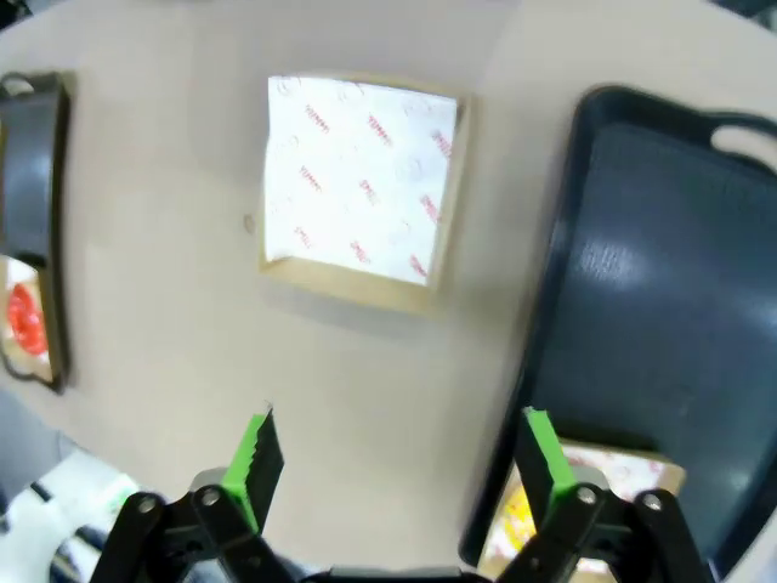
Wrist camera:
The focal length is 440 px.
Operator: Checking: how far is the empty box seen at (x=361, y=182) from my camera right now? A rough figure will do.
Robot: roughly 0.30 meters
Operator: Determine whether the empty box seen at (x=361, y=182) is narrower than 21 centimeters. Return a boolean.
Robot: true
